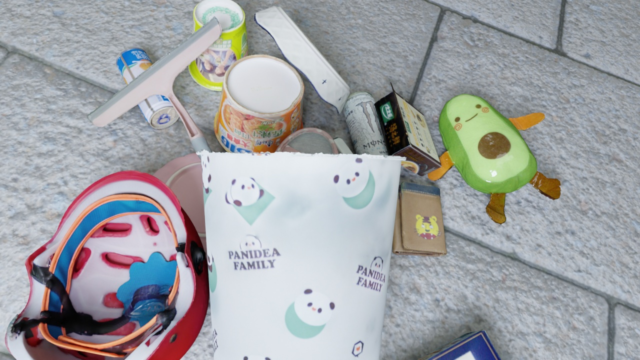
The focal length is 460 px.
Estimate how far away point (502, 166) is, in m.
0.734
